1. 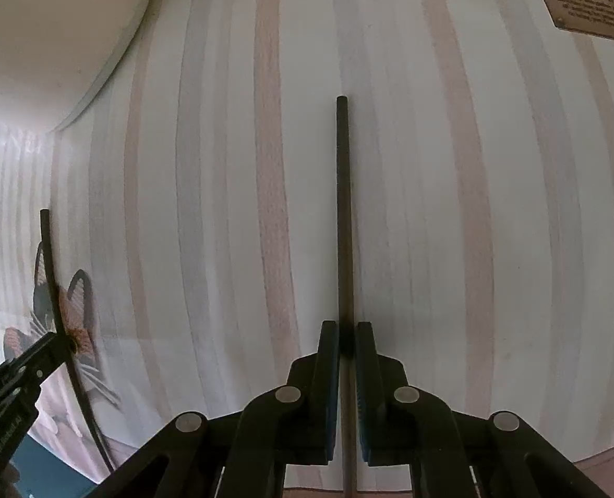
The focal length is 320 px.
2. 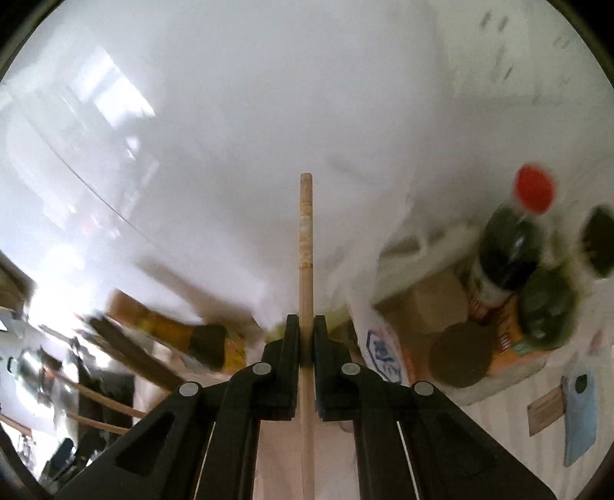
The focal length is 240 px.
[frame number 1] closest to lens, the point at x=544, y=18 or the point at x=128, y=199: The point at x=544, y=18.
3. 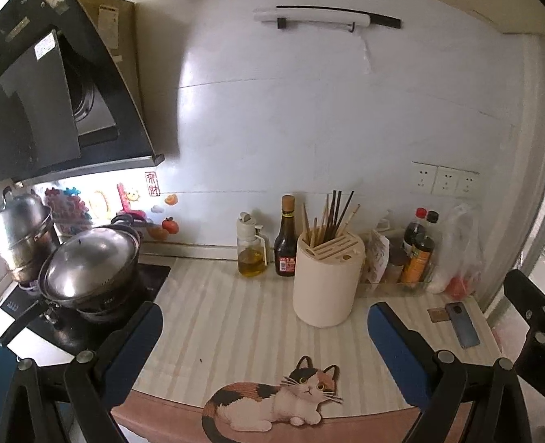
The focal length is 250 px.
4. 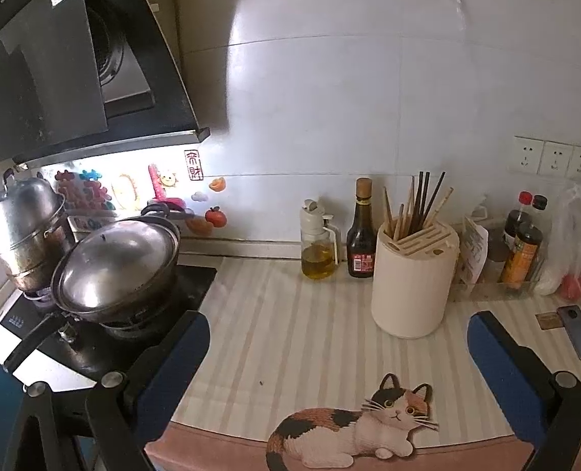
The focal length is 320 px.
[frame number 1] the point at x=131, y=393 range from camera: 8.0 inches.
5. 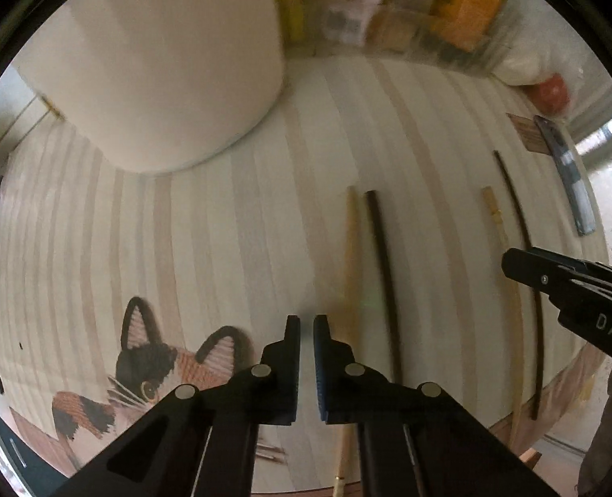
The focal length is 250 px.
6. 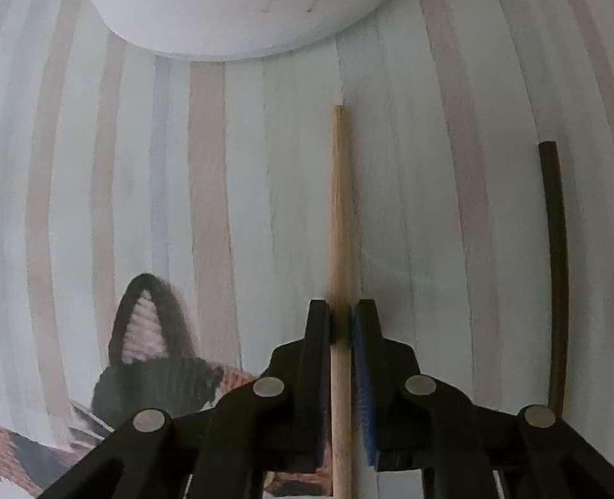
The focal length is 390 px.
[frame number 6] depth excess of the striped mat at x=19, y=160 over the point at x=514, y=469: 2.8 inches.
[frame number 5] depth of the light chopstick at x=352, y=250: 5.2 inches.
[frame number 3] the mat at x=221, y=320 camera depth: 22.8 inches.
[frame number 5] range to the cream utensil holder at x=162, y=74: 3.0 inches.
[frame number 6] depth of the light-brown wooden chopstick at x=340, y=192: 4.8 inches.
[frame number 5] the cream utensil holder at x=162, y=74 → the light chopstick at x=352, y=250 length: 5.3 inches.
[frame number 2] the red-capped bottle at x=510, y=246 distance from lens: 5.1 inches.
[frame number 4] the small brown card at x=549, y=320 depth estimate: 19.8 inches.
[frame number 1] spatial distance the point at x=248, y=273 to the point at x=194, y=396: 3.6 inches.
